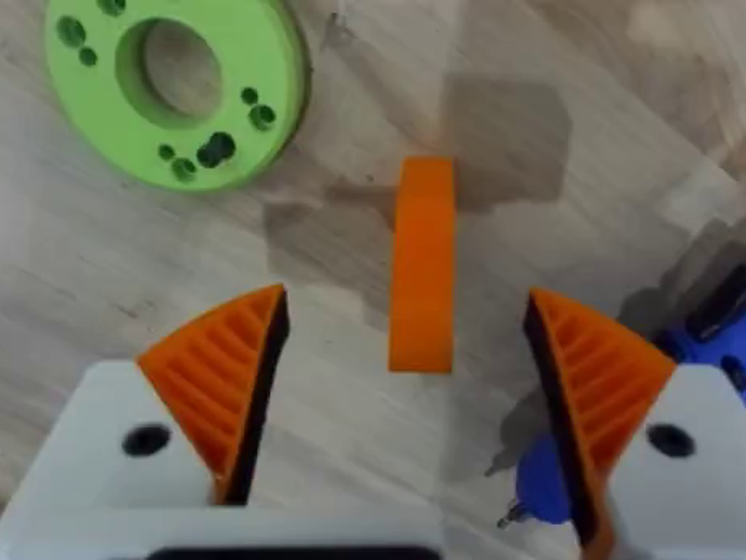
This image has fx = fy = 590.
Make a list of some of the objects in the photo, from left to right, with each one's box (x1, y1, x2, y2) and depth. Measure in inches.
- green round disc: [45, 0, 307, 191]; 8.3 in
- orange rectangular block: [388, 157, 456, 374]; 7.0 in

